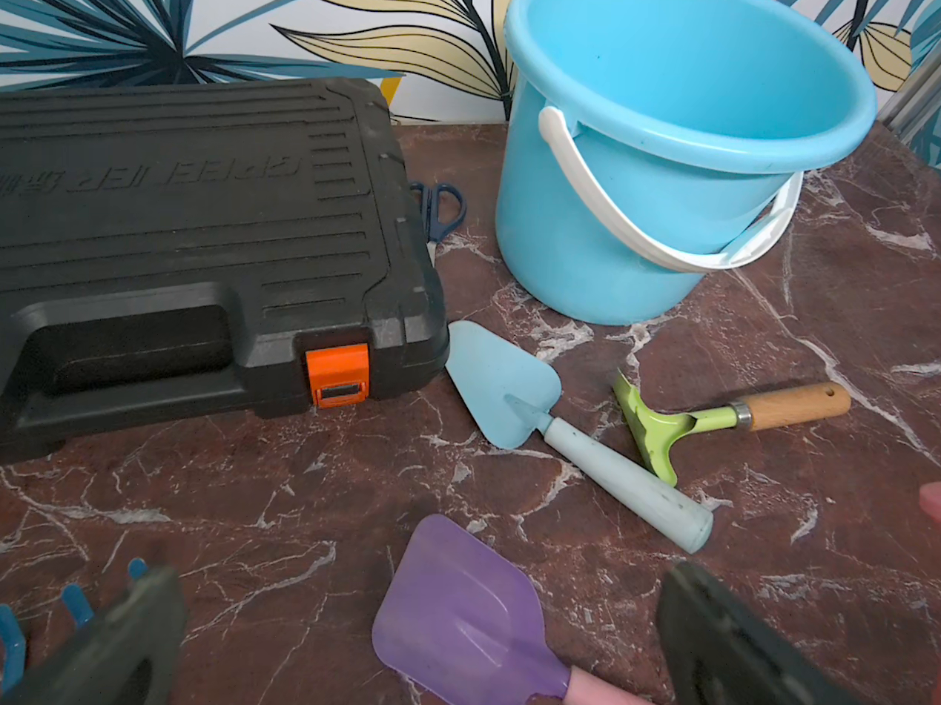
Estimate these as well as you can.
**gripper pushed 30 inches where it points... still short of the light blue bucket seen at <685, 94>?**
No

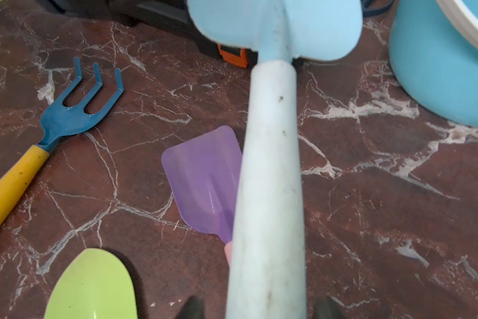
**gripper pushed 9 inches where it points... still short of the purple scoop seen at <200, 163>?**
No

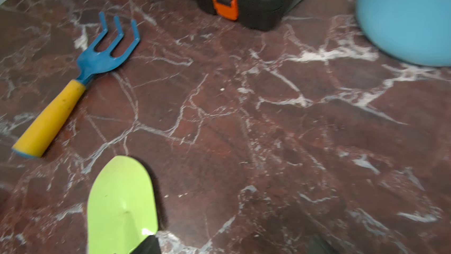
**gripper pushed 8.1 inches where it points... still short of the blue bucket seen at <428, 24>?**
No

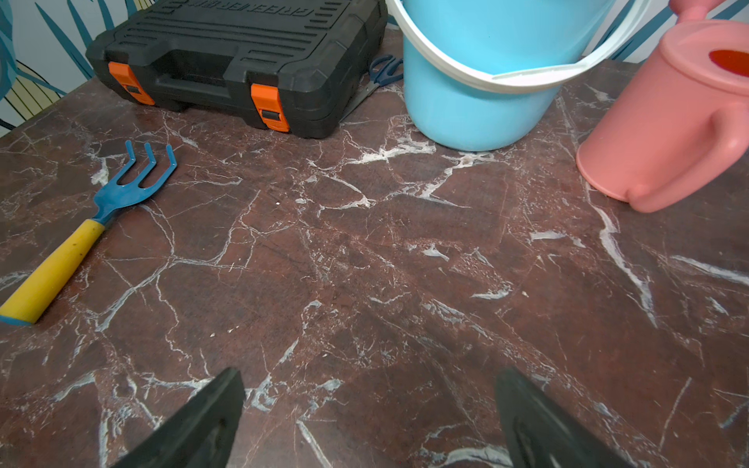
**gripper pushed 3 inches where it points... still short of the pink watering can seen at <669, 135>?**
Yes

